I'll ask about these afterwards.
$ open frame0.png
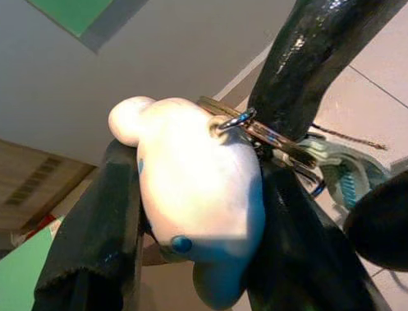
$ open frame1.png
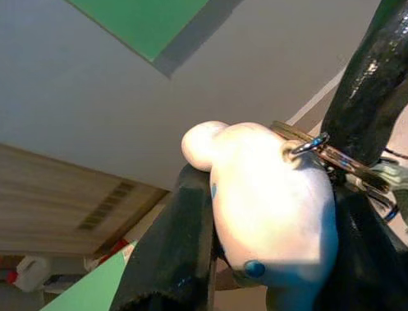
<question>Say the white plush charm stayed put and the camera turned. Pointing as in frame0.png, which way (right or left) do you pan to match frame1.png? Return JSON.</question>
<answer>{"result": "left"}</answer>
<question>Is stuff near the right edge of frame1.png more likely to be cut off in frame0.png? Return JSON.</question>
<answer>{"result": "no"}</answer>
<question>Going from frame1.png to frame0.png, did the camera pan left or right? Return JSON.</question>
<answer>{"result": "right"}</answer>
